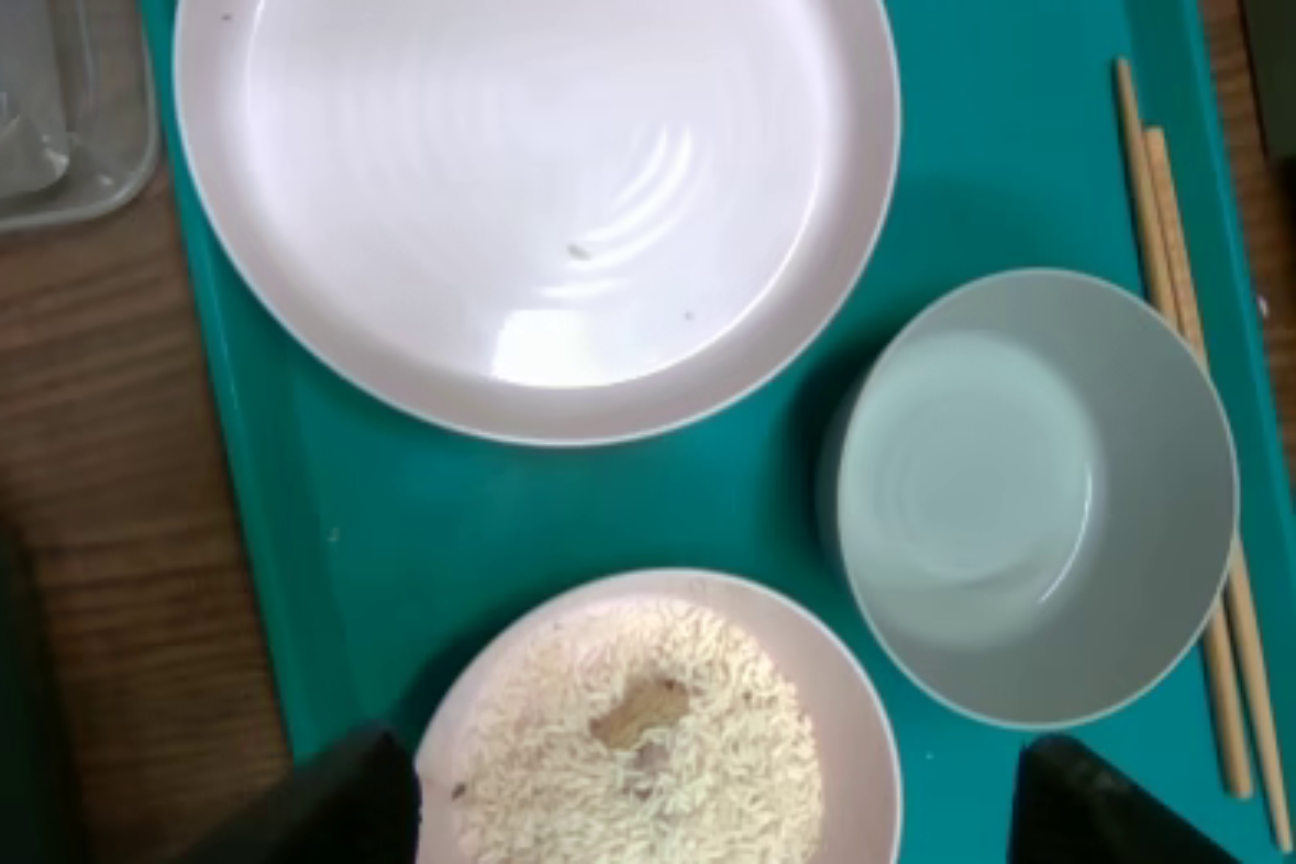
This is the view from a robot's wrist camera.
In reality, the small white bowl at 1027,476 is 12 centimeters wide.
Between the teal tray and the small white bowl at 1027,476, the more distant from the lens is the small white bowl.
